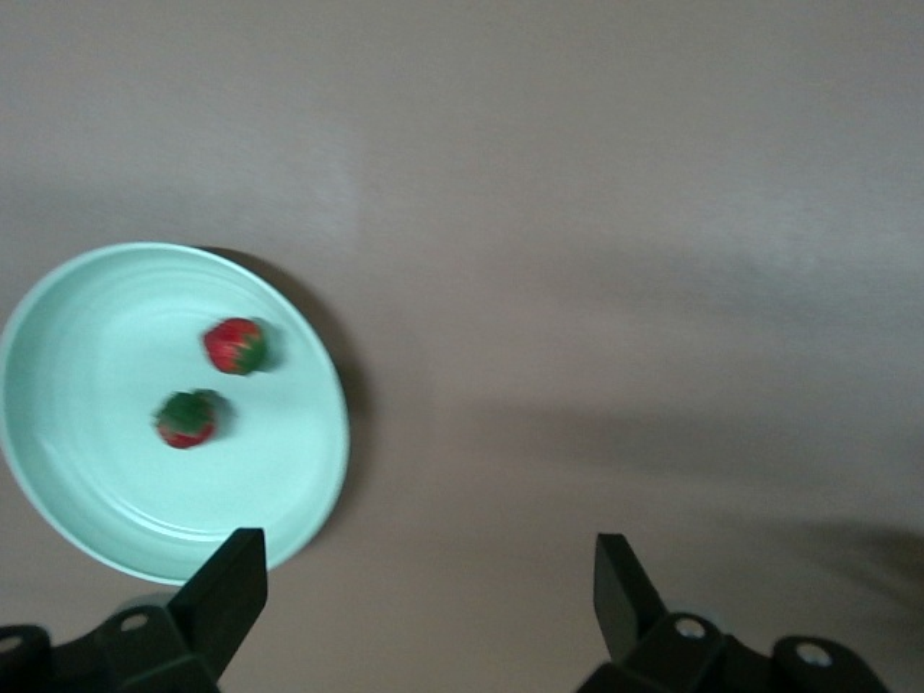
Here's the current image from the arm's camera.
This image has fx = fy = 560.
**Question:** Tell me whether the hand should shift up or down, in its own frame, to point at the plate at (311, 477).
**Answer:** down

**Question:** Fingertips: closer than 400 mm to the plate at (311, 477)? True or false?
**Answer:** true

